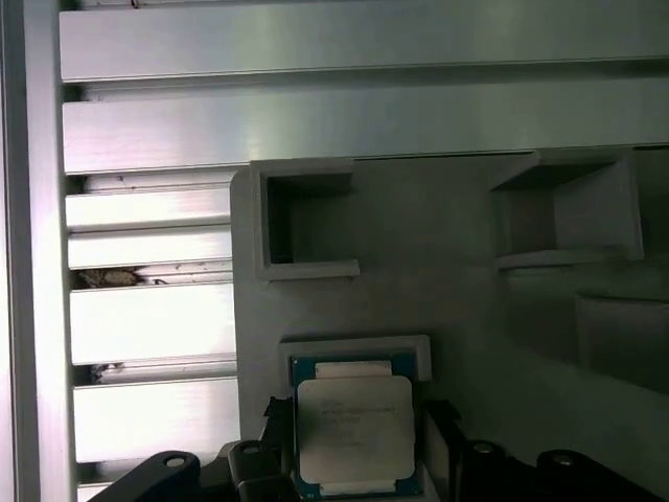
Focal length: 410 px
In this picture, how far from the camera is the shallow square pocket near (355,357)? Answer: I'd say 15.8 centimetres.
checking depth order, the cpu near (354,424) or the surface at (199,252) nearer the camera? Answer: Pretty sure it's the cpu near (354,424).
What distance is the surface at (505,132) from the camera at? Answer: The camera is 18.0 centimetres from the surface at (505,132).
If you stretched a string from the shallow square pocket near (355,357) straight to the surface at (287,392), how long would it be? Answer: The distance is about 2.9 centimetres.
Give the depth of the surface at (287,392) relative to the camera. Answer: Around 15.5 centimetres.
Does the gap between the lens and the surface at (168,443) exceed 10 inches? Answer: no
